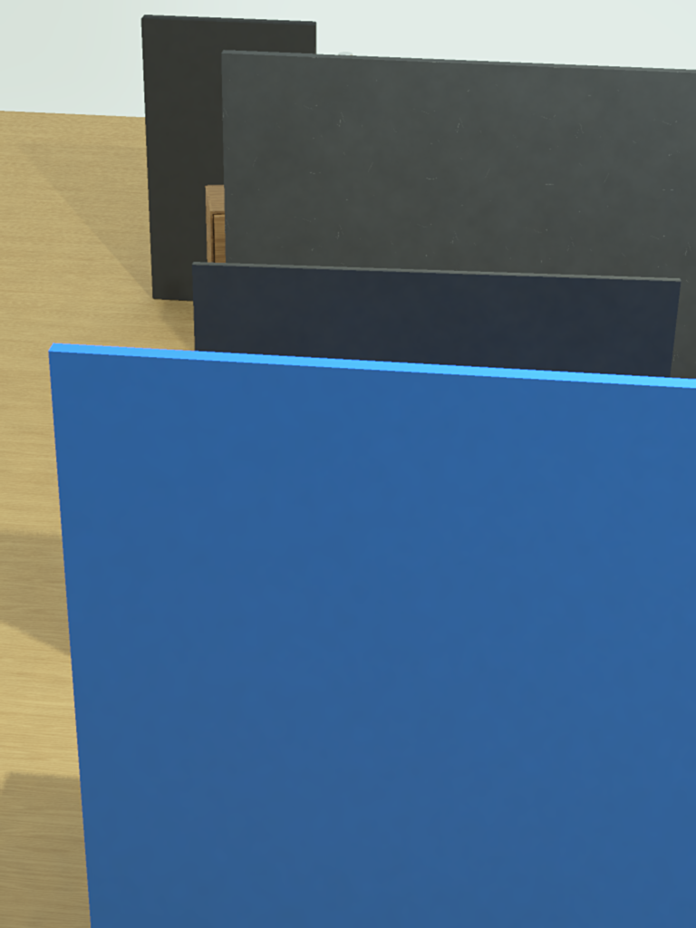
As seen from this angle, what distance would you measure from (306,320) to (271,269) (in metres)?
0.079

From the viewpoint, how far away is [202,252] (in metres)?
5.043

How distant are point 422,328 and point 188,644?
1.683ft

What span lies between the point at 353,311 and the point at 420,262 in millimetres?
662

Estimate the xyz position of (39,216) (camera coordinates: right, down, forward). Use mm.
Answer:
(-1048, -842, 5770)

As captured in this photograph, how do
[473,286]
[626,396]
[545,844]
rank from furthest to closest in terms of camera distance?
1. [473,286]
2. [545,844]
3. [626,396]

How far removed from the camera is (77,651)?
6.181 feet

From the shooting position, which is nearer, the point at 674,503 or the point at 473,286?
the point at 674,503

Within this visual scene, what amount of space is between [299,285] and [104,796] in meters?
0.654

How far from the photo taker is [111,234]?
5625 millimetres

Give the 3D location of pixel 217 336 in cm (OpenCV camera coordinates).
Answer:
(-16.3, -15.9, 212.4)

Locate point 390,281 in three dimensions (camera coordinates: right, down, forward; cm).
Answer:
(5.2, -22.3, 207.7)

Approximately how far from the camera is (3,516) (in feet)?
12.984

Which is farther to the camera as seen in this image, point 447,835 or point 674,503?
point 447,835

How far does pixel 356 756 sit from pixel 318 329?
53.7 cm

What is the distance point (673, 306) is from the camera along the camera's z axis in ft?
6.799

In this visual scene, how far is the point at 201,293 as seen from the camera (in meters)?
2.098

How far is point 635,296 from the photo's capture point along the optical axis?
2069mm

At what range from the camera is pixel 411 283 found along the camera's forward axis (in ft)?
6.813

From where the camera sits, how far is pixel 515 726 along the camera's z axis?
6.135ft

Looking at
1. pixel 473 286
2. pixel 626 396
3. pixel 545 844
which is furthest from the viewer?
pixel 473 286

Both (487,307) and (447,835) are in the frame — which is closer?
(447,835)

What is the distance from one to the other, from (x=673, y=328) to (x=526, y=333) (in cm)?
17.9
